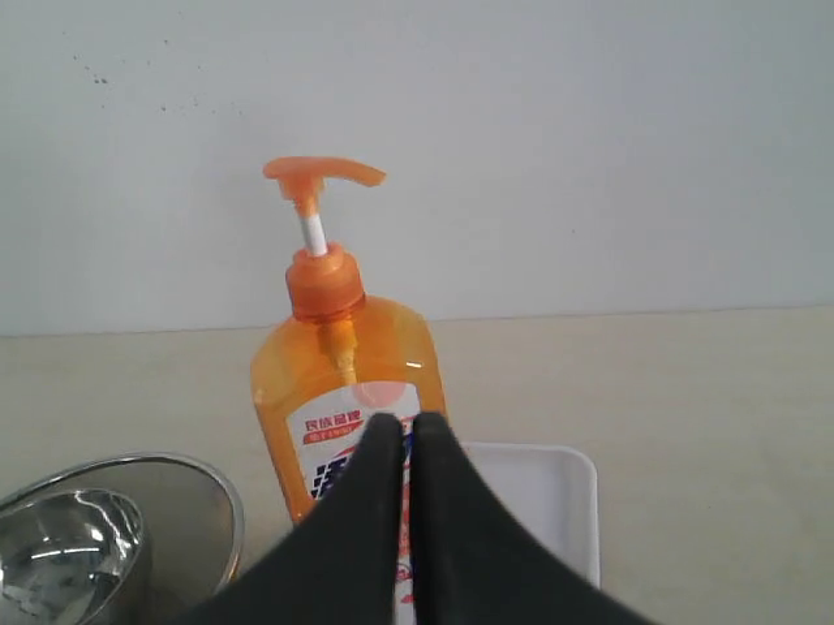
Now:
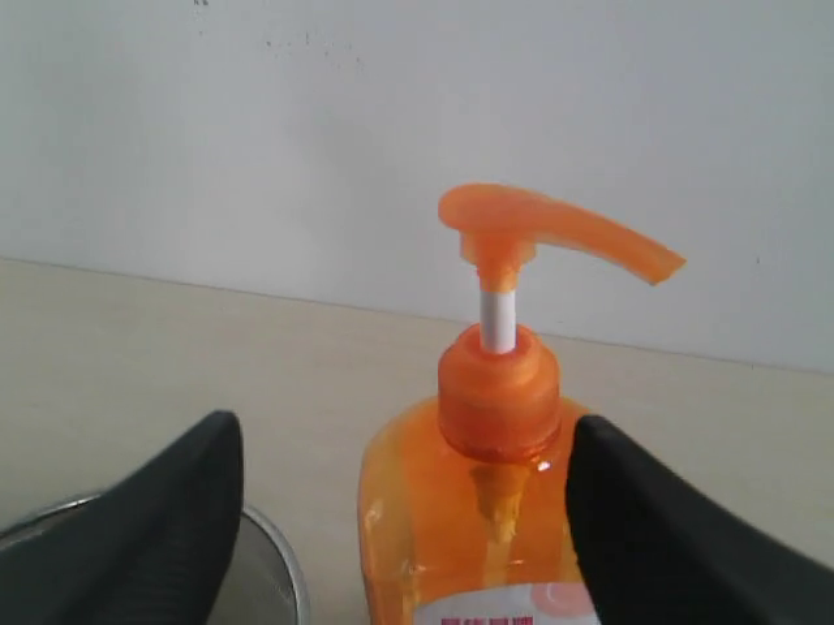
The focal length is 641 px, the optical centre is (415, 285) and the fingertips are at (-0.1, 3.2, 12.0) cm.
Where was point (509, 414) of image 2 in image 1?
[325, 289]
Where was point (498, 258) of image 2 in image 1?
[304, 194]
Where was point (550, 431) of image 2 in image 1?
[356, 299]
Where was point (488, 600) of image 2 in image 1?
[329, 403]
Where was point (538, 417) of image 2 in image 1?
[345, 289]
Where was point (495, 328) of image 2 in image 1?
[311, 241]
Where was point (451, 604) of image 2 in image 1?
[308, 409]
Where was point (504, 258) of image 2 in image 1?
[307, 193]
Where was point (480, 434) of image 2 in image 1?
[311, 306]
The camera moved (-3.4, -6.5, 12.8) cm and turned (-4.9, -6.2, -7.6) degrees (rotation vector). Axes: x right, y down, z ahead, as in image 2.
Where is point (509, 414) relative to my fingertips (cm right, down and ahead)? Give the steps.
Match in image 1: (325, 289)
Lens distortion: small
Corrected for the turn = (325, 289) rotated by (4.9, 6.2, 7.6) degrees = (398, 227)
Shift in y = 227 - 414 = -187 px
Pixels from centre = 227 - 285 = -58 px
Depth = (focal length × move down - pixels from centre × move ahead) / shift = (641 × (-6.5) - (-58) × 12.8) / (-187) = (-4166.5 - (-742.4)) / (-187) = -3424.1 / (-187) = 18.3 cm
Right of the camera = (x - centre x) × depth / focal length = (509 - 415) × 18.3 / 641 = 2.7 cm
Down from the camera = (y - centre y) × depth / focal length = (414 - 285) × 18.3 / 641 = 3.7 cm
From the fingertips = (right, down, depth) - fingertips = (2.7, 3.7, 18.3) - (-0.1, 3.2, 12.0) = (2.8, 0.5, 6.3) cm
Would the fingertips close on that exact spot? no
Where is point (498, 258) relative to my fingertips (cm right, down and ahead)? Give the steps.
Match in image 1: (304, 194)
Lens distortion: small
Corrected for the turn = (304, 194) rotated by (4.9, 6.2, 7.6) degrees = (390, 129)
Shift in y = 129 - 258 = -129 px
Pixels from centre = 129 - 285 = -156 px
Depth = (focal length × move down - pixels from centre × move ahead) / shift = (641 × (-6.5) - (-156) × 12.8) / (-129) = (-4166.5 - (-1996.8)) / (-129) = -2169.7 / (-129) = 16.8 cm
Right of the camera = (x - centre x) × depth / focal length = (498 - 415) × 16.8 / 641 = 2.2 cm
Down from the camera = (y - centre y) × depth / focal length = (258 - 285) × 16.8 / 641 = -0.7 cm
From the fingertips = (right, down, depth) - fingertips = (2.2, -0.7, 16.8) - (-0.1, 3.2, 12.0) = (2.3, -3.9, 4.8) cm
Would the fingertips close on that exact spot? no
